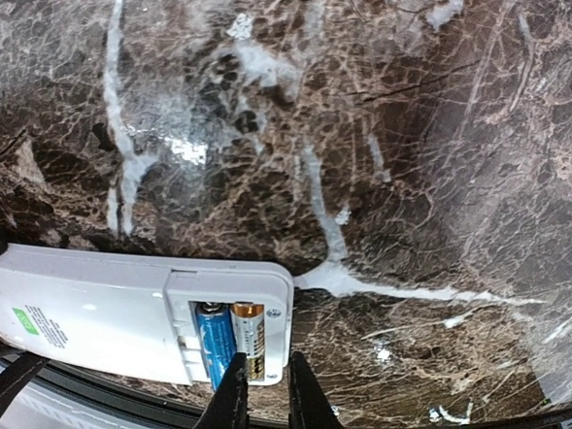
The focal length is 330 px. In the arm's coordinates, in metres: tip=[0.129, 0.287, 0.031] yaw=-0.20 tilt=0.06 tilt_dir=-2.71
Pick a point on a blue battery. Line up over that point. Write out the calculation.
Blue battery: pixel (212, 314)
Spot straight below the gripper: (270, 318)
Gap right in the image ≈ -0.017 m
Gap up in the image ≈ 0.017 m
Image right, in the arm's axes = (cos(yaw), sin(yaw)) = (cos(-0.20), sin(-0.20)) = (0.980, -0.199)
Image up, in the arm's axes = (-sin(yaw), cos(yaw)) = (0.199, 0.980)
Move = gap right × image right + gap up × image up = -0.017 × (0.980, -0.199) + 0.017 × (0.199, 0.980) = (-0.013, 0.020) m
New position = tip + move = (0.129, 0.287) + (-0.013, 0.020) = (0.116, 0.307) m
Distance to move = √((-0.013)² + 0.020²) = 0.024 m
Lined up to begin with (within 0.02 m)? 0.024 ≥ 0.02, so no
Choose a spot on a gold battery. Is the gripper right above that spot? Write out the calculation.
Gold battery: pixel (249, 317)
Spot straight below the gripper: (270, 318)
Gap right in the image ≈ -0.005 m
Gap up in the image ≈ 0.016 m
Image right, in the arm's axes = (cos(yaw), sin(yaw)) = (cos(-0.20), sin(-0.20)) = (0.980, -0.199)
Image up, in the arm's axes = (-sin(yaw), cos(yaw)) = (0.199, 0.980)
Move = gap right × image right + gap up × image up = -0.005 × (0.980, -0.199) + 0.016 × (0.199, 0.980) = (-0.002, 0.017) m
New position = tip + move = (0.129, 0.287) + (-0.002, 0.017) = (0.127, 0.304) m
Distance to move = √((-0.002)² + 0.017²) = 0.017 m
Lined up (within 0.02 m)? 0.017 < 0.02, so yes
